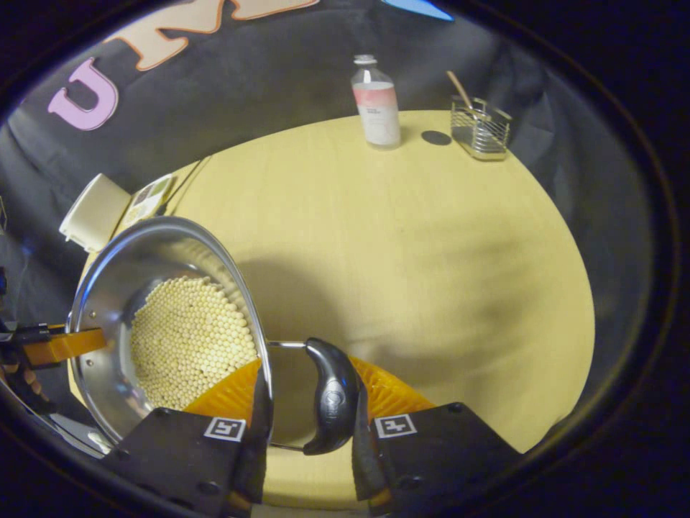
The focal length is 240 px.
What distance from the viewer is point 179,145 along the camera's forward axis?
0.393 metres

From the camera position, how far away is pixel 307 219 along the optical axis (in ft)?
0.978

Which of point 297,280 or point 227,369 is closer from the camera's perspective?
point 227,369

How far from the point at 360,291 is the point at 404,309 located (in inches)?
1.98

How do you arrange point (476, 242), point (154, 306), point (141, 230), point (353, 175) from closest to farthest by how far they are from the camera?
point (141, 230), point (154, 306), point (476, 242), point (353, 175)

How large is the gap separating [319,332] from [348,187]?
223 millimetres

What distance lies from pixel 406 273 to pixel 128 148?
2.276ft

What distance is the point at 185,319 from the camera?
18.3 cm

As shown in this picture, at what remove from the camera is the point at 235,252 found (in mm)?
293

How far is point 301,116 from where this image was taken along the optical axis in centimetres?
41.0

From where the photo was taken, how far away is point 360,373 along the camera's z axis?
4.43 inches

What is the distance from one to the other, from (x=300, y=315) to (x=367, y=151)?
310 millimetres

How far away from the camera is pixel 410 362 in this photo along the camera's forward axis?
0.641ft

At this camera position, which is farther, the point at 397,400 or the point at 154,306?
the point at 154,306

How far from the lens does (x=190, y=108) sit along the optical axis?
30.6 centimetres

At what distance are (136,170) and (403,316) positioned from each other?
73.3 cm

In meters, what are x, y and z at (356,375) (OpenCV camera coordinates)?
(0.008, 0.067, 0.104)

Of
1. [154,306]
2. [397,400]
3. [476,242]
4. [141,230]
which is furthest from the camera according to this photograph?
[476,242]

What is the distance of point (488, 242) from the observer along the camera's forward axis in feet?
0.787

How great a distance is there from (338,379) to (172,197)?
54.0 cm

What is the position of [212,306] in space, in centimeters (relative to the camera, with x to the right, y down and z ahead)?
(-12.3, 5.1, 18.7)

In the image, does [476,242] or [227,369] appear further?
[476,242]

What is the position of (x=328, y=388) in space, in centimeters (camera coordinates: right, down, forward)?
(-0.5, 6.9, 9.4)
